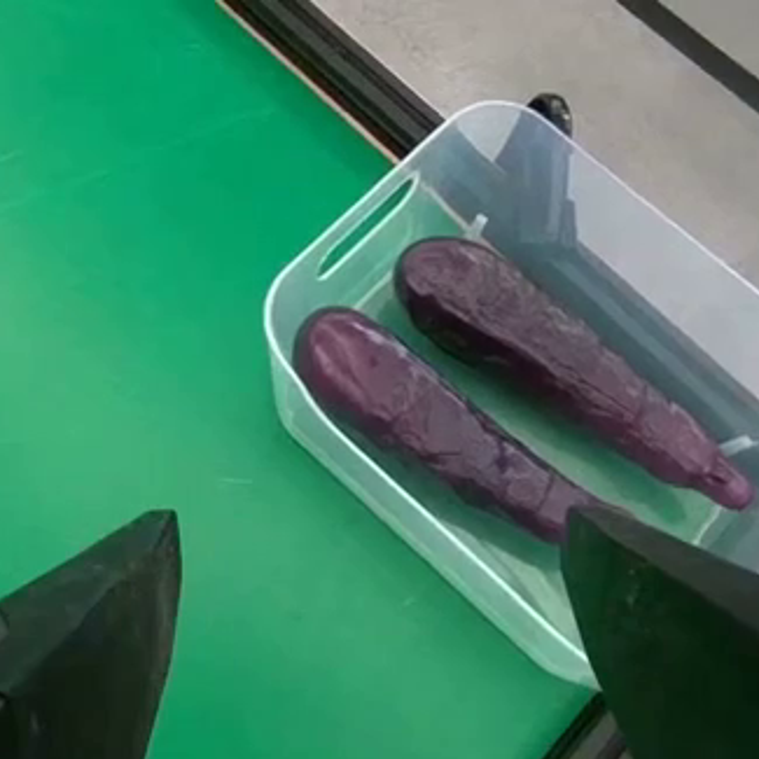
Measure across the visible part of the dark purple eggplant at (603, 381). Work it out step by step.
Physical size ≈ 15.2 cm
Endpoints: (400, 258), (726, 455)
Size in the image = √((726 − 400)² + (455 − 258)²) = 381 px
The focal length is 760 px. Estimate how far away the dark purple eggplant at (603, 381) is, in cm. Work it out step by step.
Depth = focal length × physical size / size in the image = 760 × 15.2 / 381 = 30.3 cm
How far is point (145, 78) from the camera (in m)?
0.364
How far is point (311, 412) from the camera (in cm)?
26.7
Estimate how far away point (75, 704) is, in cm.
7.0
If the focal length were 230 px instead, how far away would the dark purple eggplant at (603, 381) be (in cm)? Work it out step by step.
Depth = focal length × physical size / size in the image = 230 × 15.2 / 381 = 9.2 cm
